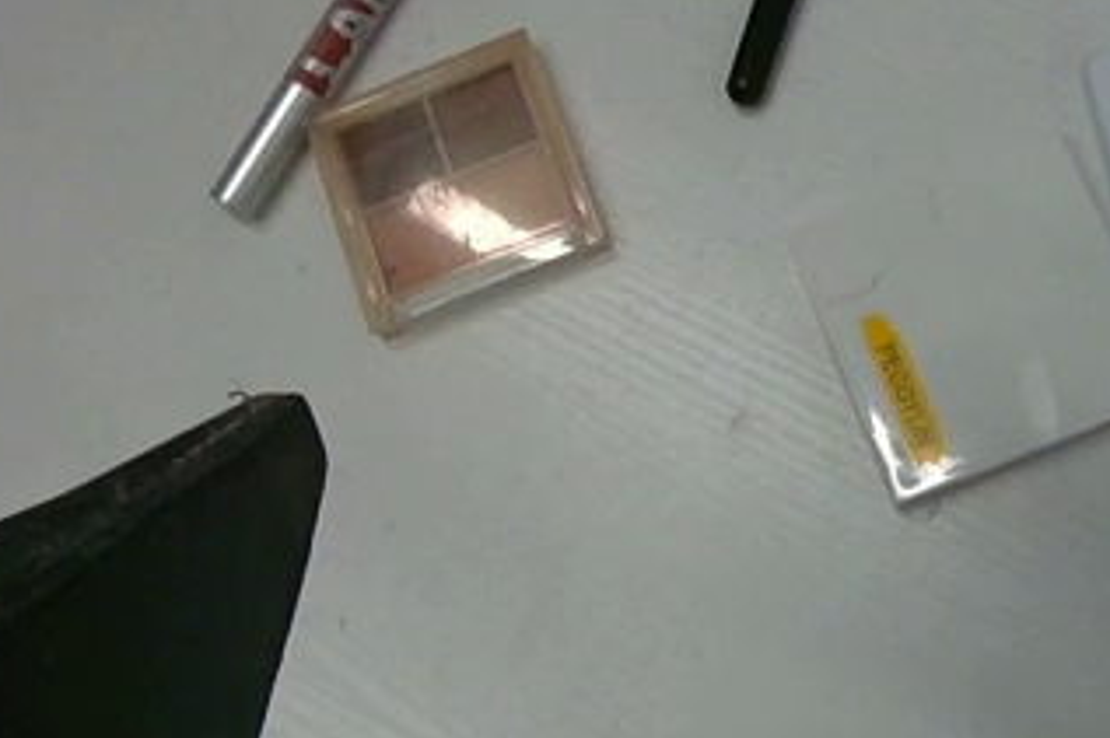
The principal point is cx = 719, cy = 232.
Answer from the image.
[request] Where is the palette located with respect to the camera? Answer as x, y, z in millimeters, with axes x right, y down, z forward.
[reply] (-72, -16, 377)
